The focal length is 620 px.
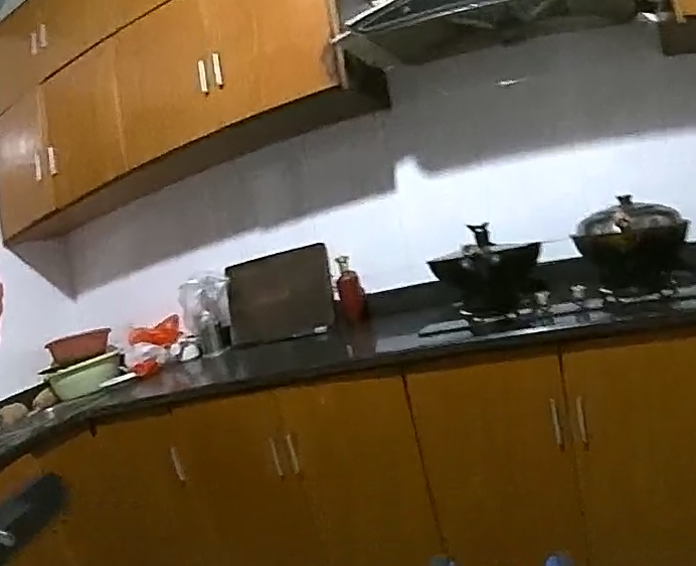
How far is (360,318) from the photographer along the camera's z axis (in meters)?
2.05

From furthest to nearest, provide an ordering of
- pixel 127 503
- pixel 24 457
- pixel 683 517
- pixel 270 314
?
1. pixel 270 314
2. pixel 127 503
3. pixel 24 457
4. pixel 683 517

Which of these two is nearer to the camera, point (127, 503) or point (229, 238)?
point (127, 503)

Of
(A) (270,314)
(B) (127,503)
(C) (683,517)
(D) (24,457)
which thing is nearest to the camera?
(C) (683,517)

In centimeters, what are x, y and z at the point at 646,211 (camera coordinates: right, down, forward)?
(71.7, -20.0, 139.6)

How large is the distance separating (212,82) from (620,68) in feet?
4.05

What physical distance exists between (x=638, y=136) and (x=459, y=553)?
4.364 feet

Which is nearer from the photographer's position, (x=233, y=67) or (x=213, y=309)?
(x=233, y=67)

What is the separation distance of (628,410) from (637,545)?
0.36 metres

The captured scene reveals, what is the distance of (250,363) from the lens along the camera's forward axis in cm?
187.1

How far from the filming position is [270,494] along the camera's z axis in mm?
1674

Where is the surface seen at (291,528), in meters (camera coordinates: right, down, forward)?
(-0.182, 0.682, 1.664)

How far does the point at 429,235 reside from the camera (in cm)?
199.4

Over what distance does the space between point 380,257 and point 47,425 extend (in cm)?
122.9

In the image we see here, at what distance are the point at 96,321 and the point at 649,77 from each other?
7.790ft

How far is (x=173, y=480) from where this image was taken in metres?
1.81

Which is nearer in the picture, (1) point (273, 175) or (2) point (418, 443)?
(2) point (418, 443)

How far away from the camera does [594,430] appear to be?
4.271 feet

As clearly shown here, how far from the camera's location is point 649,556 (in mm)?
1281

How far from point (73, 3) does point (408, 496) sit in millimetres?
2158

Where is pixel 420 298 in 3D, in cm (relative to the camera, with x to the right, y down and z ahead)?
(23.9, 5.1, 202.4)

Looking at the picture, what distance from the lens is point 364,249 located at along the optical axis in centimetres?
208.9

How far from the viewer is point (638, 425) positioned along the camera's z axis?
1.26m
